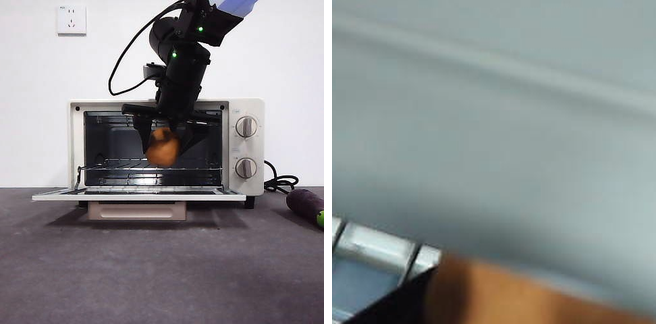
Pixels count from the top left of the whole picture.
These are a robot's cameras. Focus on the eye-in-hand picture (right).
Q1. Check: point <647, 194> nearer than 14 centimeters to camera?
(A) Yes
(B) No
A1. (A)

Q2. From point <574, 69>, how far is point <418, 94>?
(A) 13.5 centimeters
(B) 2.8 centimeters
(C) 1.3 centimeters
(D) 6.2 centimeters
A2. (B)

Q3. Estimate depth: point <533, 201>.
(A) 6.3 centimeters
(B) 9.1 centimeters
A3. (B)

